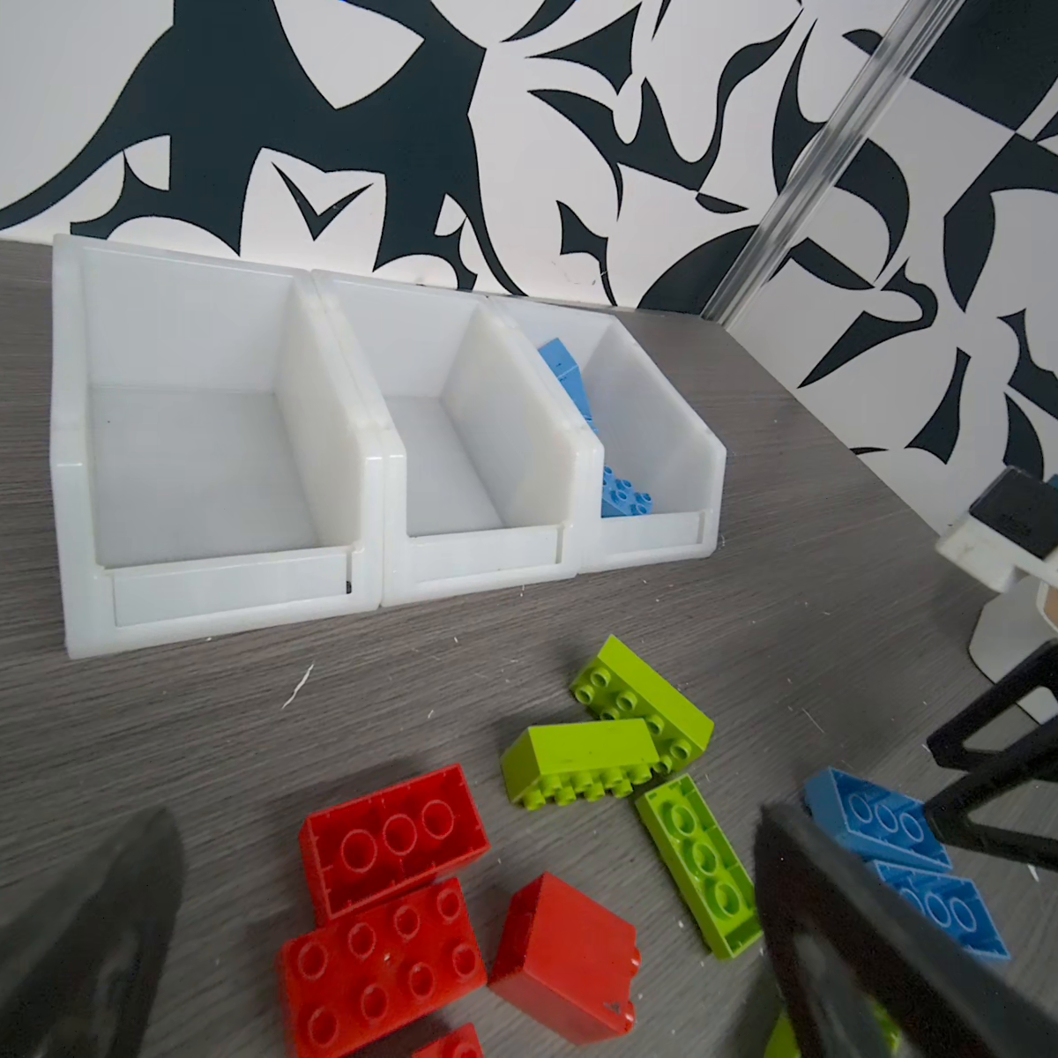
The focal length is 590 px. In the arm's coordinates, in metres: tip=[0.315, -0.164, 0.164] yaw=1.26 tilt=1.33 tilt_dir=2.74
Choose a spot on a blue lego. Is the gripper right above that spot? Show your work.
Blue lego: at (876, 821)
Going straight down, the gripper lands at: (305, 1020)
Offset right in the image ≈ 0.278 m
Offset up in the image ≈ 0.087 m
Image right, in the arm's axes = (cos(yaw), sin(yaw)) = (cos(1.26), sin(1.26)) = (0.306, 0.952)
Image up, in the arm's axes = (-sin(yaw), cos(yaw)) = (-0.952, 0.306)
Move = offset right × image right + offset up × image up = 0.278 × (0.306, 0.952) + 0.087 × (-0.952, 0.306) = (0.002, 0.291) m
New position = tip + move = (0.315, -0.164) + (0.002, 0.291) = (0.317, 0.127) m
Length of the move = √(0.002² + 0.291²) = 0.291 m
Lined up (within 0.02 m)? 0.291 ≥ 0.02, so no
